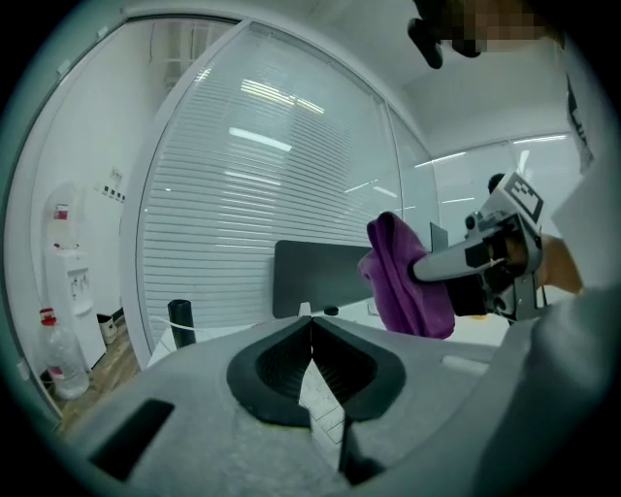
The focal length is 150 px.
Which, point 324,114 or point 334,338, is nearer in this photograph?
point 334,338

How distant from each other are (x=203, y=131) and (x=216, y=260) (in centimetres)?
40.6

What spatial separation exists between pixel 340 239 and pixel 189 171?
58.3 centimetres

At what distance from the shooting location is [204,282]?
13.69 inches

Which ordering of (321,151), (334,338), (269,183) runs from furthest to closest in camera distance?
(321,151)
(269,183)
(334,338)

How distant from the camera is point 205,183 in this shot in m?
0.345

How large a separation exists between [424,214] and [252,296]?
5.139 feet

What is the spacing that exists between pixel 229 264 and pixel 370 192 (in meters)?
0.738

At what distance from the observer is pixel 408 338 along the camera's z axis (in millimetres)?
60

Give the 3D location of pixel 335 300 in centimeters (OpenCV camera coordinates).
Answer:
(9.1, 20.3, 52.6)

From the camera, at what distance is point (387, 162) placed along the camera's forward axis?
0.852 metres

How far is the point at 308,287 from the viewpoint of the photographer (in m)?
0.459

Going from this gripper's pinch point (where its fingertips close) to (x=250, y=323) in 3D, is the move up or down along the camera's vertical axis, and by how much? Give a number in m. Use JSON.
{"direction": "down", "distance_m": 0.188}

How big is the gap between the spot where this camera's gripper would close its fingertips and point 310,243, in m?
0.354

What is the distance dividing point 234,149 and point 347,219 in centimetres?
51.8

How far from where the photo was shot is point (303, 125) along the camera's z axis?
517mm

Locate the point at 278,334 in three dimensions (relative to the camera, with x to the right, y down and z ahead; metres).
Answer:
(-0.018, 0.049, 0.073)

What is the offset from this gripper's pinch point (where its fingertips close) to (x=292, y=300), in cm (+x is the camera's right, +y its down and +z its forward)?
(-6.4, 11.2, 32.1)

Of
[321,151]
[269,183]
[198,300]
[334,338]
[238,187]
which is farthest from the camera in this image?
[321,151]

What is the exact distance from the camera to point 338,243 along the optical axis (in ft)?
1.998

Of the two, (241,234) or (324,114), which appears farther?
(324,114)

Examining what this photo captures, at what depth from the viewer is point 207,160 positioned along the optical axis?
1.119ft

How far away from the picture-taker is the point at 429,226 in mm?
1282

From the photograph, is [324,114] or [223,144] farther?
[324,114]

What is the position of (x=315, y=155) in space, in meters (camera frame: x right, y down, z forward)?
(0.020, -0.377, 0.551)

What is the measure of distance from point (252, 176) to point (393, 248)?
451 mm

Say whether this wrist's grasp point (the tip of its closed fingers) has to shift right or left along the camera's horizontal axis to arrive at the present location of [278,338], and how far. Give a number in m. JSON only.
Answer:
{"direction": "left", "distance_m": 0.025}
